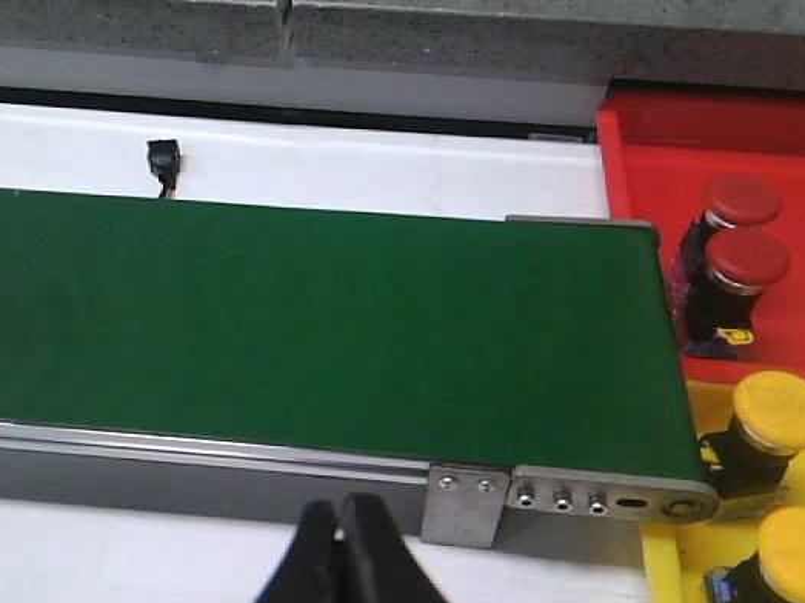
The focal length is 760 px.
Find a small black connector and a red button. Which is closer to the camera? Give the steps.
Small black connector: at (163, 153), depth ≈ 52.3 cm
Red button: at (741, 199), depth ≈ 38.8 cm
Compare the depths: 38.8 < 52.3
Closer: red button
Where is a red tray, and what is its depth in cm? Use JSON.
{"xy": [667, 142], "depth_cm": 53.3}
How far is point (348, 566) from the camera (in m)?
0.091
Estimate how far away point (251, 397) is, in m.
0.327
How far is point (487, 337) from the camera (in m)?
0.346
